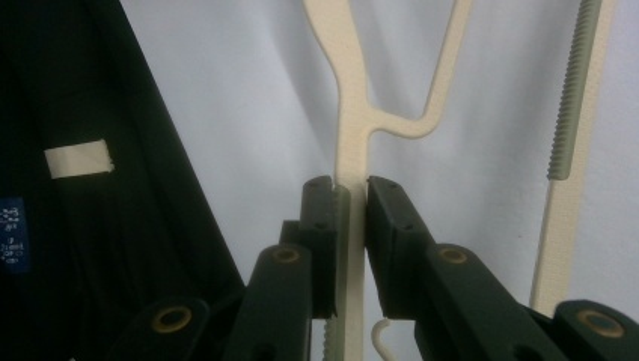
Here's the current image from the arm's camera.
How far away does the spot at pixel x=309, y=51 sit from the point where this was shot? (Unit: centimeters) 15.4
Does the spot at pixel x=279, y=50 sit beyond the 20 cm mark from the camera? nope
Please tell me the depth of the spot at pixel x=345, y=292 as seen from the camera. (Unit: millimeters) 88
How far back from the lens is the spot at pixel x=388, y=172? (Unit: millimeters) 151
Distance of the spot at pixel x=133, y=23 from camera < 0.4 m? yep
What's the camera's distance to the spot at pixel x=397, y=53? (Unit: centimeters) 15.2
